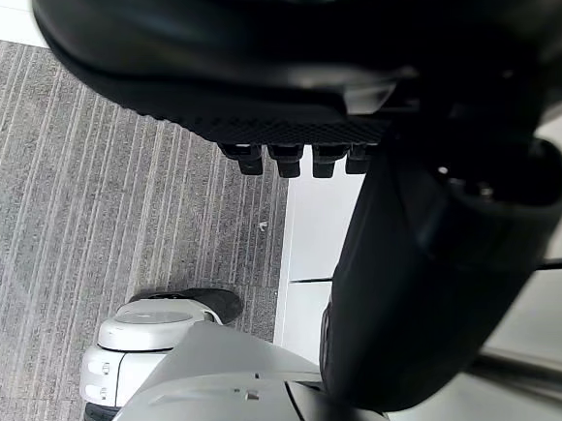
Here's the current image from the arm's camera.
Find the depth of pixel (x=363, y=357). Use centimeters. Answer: 6.2 centimeters
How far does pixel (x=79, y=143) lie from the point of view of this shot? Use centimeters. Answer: 59.1 centimeters
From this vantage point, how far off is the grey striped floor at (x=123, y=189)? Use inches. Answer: 23.2 inches
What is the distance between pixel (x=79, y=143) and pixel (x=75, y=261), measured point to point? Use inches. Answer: 8.9 inches
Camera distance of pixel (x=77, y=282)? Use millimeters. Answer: 544 millimeters
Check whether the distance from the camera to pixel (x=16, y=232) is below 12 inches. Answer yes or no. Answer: no
